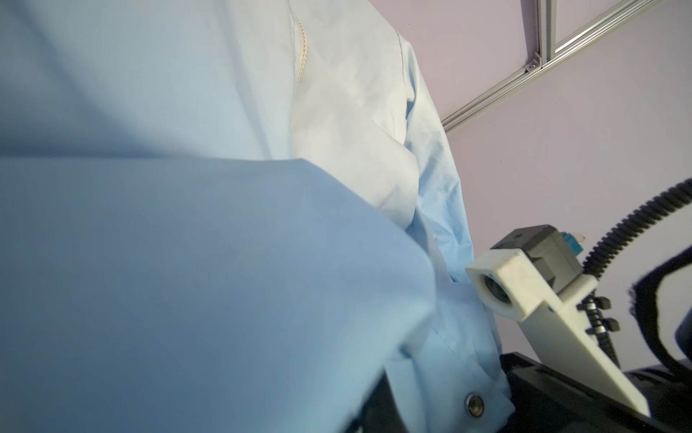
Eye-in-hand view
> Estimate the camera's range to point (626, 192). Reply in plain English.
About 52.9 centimetres from the camera.
> For this image, determine the depth of point (336, 357). Reply in plain English.
7.0 centimetres.
> Determine the distance from point (540, 150) to point (626, 192). Reply in plain English.
Roughly 18.7 centimetres in a straight line.
> depth from camera for point (491, 42)
Reply in plain English.
Approximately 60.1 centimetres.
> In terms of distance to the camera, which is greater: point (452, 17) or point (559, 121)? Reply in plain English.
Point (559, 121) is further away.
> Please report the distance between the lens and point (540, 150). Reply in plain English.
63.7 centimetres from the camera.
> dist point (452, 17) to point (559, 121)? Reply in plain English.
My estimate is 37.3 centimetres.
